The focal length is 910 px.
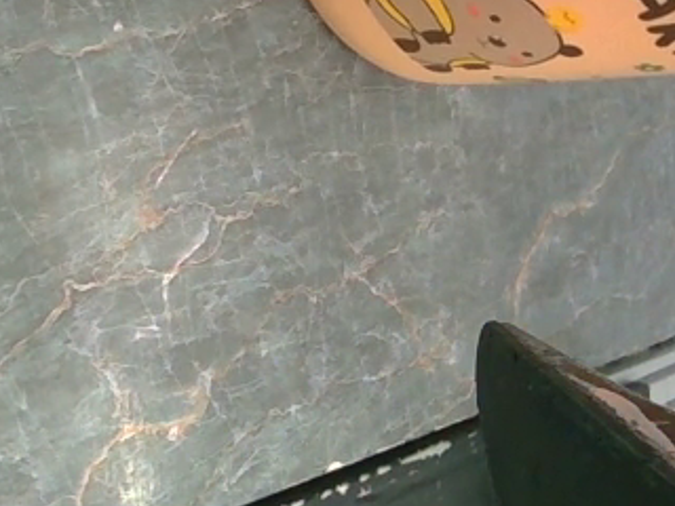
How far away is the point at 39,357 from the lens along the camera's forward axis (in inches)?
13.07

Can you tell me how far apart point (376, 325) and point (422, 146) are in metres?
0.103

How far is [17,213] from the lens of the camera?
322mm

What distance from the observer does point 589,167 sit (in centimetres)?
66.1

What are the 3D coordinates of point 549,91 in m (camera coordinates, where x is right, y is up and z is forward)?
(0.136, 0.106, 0.612)

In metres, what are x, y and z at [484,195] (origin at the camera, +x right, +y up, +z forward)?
(0.085, 0.035, 0.558)

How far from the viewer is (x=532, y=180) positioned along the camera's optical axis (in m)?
0.601

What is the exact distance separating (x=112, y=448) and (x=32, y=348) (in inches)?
2.24

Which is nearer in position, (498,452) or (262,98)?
(498,452)

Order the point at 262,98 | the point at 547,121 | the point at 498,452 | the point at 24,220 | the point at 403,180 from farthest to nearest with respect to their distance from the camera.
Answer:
1. the point at 547,121
2. the point at 403,180
3. the point at 262,98
4. the point at 24,220
5. the point at 498,452

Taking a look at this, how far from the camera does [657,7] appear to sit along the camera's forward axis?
33.2cm

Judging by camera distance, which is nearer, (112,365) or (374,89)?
(112,365)

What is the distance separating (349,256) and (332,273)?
0.016 meters

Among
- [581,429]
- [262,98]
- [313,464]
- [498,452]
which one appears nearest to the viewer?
[581,429]

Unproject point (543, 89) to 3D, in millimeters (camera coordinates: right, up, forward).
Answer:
(130, 106, 605)

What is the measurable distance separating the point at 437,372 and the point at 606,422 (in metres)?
0.430

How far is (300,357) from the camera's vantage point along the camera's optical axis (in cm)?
44.2

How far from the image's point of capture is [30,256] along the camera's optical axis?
0.327 meters

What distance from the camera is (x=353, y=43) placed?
0.438m

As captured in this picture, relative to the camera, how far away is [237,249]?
1.332 feet

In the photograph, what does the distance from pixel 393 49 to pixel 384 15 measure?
28 mm

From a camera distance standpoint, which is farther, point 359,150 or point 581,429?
point 359,150

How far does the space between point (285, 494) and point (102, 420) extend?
12.0cm
